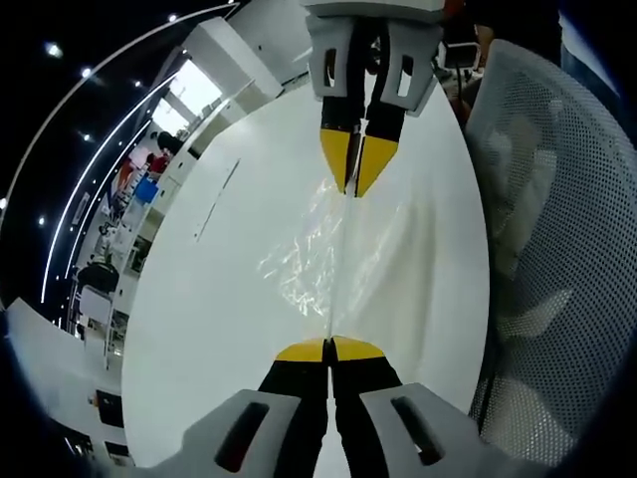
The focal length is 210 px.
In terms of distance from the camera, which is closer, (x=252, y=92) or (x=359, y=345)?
(x=359, y=345)

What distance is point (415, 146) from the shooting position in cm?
27.4

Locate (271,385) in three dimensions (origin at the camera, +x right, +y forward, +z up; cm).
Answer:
(-2.0, 6.3, -5.4)

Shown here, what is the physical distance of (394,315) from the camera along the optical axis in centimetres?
18.9

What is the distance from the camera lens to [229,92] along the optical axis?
3193 millimetres

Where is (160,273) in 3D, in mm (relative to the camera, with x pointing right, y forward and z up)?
(-552, 544, -109)

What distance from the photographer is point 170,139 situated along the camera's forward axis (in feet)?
9.439

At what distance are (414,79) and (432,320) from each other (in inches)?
7.52

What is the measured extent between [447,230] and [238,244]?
337mm

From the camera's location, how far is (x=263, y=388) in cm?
6.1

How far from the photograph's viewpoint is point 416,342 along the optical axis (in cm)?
16.6

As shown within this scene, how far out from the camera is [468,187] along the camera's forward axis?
20.6 centimetres

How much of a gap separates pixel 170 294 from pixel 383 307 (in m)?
0.535

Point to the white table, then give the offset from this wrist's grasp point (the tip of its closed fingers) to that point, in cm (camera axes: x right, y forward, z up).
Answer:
(219,300), offset (-18.1, 19.9, -5.2)

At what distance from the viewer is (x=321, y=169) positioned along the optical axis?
349 millimetres

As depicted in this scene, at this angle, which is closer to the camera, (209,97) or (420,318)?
(420,318)

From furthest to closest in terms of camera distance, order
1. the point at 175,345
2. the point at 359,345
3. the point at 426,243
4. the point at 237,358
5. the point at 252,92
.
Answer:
the point at 252,92, the point at 175,345, the point at 237,358, the point at 426,243, the point at 359,345

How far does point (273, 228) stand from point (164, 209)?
2.218 meters

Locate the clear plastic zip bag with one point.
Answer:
(323,254)
